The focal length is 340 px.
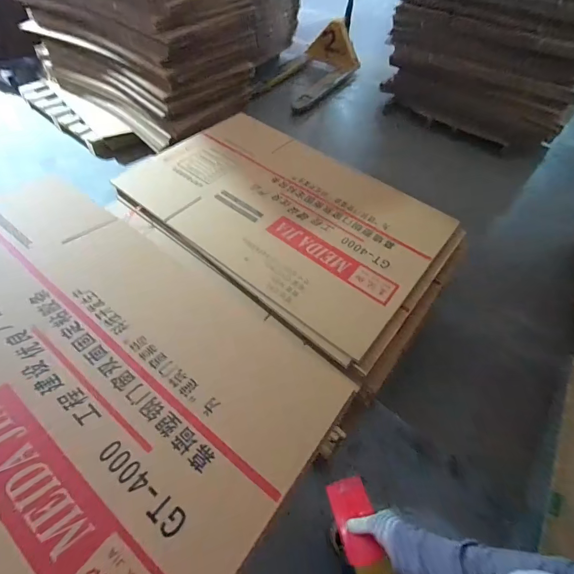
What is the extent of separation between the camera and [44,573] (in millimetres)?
561

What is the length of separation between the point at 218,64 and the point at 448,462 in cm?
267.6

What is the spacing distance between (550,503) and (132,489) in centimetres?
145.5

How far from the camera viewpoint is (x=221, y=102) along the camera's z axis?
8.064ft

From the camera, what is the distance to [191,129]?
2.35 metres

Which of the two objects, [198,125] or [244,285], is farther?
[198,125]

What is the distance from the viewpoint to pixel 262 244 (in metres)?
1.37

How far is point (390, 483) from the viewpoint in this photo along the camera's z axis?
58.46 inches

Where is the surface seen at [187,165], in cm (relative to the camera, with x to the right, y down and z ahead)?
(-49.7, -61.1, 164.6)

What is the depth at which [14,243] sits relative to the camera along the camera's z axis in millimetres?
1001

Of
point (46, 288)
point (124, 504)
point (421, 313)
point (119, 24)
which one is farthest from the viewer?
point (119, 24)

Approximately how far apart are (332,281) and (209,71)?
1865mm

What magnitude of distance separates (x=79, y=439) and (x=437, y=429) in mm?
1382

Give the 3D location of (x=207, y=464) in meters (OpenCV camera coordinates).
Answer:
(-0.166, 0.368, 0.704)

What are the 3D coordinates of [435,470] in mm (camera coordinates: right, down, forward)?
(623, 769, 1453)

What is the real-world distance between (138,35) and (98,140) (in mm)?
720

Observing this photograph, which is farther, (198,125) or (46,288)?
(198,125)

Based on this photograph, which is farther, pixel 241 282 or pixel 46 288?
pixel 241 282

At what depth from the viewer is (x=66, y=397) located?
29.44 inches

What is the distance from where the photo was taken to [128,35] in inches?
78.23

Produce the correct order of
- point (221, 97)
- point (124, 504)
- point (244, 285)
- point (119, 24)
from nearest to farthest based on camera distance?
1. point (124, 504)
2. point (244, 285)
3. point (119, 24)
4. point (221, 97)

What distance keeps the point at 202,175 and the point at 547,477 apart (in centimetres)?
190.0

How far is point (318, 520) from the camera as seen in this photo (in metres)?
1.07
